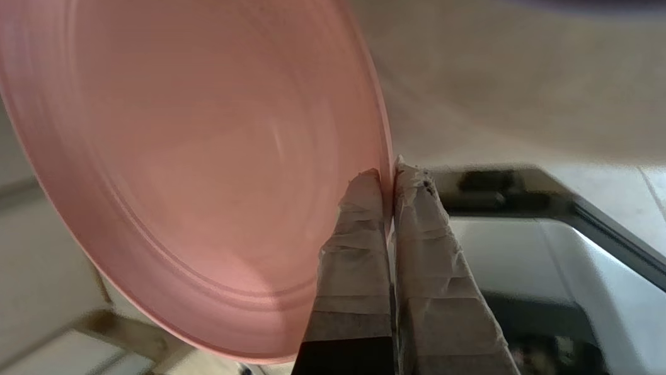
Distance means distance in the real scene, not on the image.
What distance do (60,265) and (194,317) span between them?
155.6cm

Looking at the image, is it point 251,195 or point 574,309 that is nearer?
point 251,195

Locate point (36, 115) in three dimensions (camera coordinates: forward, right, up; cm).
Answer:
(20.5, -14.4, 3.5)

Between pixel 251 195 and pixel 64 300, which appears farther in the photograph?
pixel 64 300

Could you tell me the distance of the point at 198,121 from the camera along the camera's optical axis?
0.210 meters

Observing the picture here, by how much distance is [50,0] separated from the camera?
18.4 cm

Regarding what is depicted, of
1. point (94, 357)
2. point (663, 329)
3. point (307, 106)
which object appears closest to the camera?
point (307, 106)

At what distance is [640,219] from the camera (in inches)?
21.35

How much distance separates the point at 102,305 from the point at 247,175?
1672 millimetres

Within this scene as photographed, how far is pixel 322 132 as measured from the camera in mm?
177

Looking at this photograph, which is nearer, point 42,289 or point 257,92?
point 257,92

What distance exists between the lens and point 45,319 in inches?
56.87

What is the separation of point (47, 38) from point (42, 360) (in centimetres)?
161.2

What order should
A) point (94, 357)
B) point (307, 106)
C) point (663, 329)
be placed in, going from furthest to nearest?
point (94, 357) → point (663, 329) → point (307, 106)

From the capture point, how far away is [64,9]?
188 millimetres

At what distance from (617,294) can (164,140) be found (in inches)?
16.15

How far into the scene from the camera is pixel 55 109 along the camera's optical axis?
21.0 centimetres

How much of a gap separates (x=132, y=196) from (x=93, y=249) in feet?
0.109

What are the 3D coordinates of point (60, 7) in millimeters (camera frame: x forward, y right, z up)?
(187, -120, 79)

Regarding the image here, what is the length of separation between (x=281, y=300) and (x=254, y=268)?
2.5 centimetres

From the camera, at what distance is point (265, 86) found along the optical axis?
0.187 m

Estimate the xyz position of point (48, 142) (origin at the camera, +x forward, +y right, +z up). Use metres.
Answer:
(0.211, -0.142, 0.023)

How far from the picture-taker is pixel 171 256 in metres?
0.226
